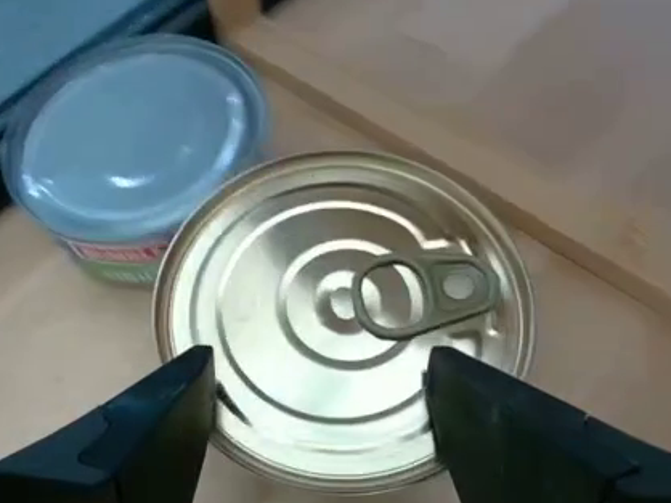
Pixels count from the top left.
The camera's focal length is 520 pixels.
Measuring sideways from the silver-topped can seen at <140, 143>, which edge of the frame, left or right, could a ruler reach only in the longest distance?
=> right
If this photo were rotated 90 degrees clockwise, would the gold pull-tab can seen at <344, 328> end up below or above the silver-topped can seen at <140, 143>?
=> below
